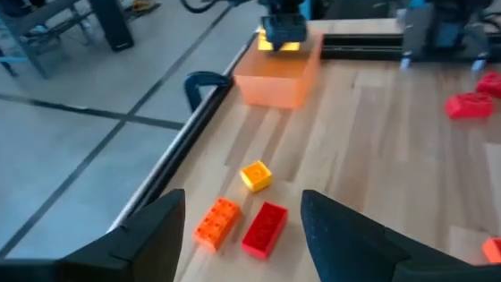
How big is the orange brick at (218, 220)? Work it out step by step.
Real size ≈ 6.5 cm
Opposite edges: (203, 244), (231, 201)
Size in pixels = √((231 − 203)² + (244 − 201)²) = 51 px
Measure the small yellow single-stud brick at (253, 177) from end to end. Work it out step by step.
Real size ≈ 3.9 cm
Opposite edges: (244, 183), (268, 170)
Size in pixels = √((268 − 244)² + (183 − 170)²) = 27 px
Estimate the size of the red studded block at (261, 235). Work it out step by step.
Real size ≈ 6.6 cm
Opposite edges: (252, 255), (276, 206)
Size in pixels = √((276 − 252)² + (255 − 206)²) = 55 px
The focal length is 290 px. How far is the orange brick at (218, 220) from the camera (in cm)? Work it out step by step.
Distance = focal length × real size / size in pixels = 290 × 6.5 / 51 = 37.0 cm
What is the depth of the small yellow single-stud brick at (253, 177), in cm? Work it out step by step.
Distance = focal length × real size / size in pixels = 290 × 3.9 / 27 = 41.9 cm
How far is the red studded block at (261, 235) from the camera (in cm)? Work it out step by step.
Distance = focal length × real size / size in pixels = 290 × 6.6 / 55 = 34.8 cm
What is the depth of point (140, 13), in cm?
384.5
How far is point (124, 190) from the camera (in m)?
1.709
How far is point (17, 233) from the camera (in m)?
1.656
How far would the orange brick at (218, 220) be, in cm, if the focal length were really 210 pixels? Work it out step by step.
Distance = focal length × real size / size in pixels = 210 × 6.5 / 51 = 26.8 cm
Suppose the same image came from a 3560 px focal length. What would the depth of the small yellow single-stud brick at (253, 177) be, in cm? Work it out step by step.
Distance = focal length × real size / size in pixels = 3560 × 3.9 / 27 = 514.2 cm
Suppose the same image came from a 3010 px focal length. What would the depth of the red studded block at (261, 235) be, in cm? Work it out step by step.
Distance = focal length × real size / size in pixels = 3010 × 6.6 / 55 = 361.2 cm
